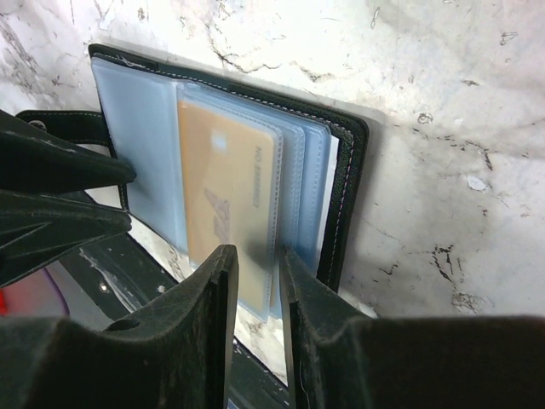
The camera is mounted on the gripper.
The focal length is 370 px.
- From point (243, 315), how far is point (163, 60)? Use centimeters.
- About 13.6 centimeters apart.
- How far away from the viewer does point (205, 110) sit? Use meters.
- Roughly 0.146 meters from the viewpoint.
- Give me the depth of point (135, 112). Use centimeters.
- Roughly 18.3 centimeters from the viewpoint.
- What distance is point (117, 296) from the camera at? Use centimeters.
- Roughly 30.4 centimeters.
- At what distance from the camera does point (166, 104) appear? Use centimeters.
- It's roughly 16.3 centimeters from the lens.
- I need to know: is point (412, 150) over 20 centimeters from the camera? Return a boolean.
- False
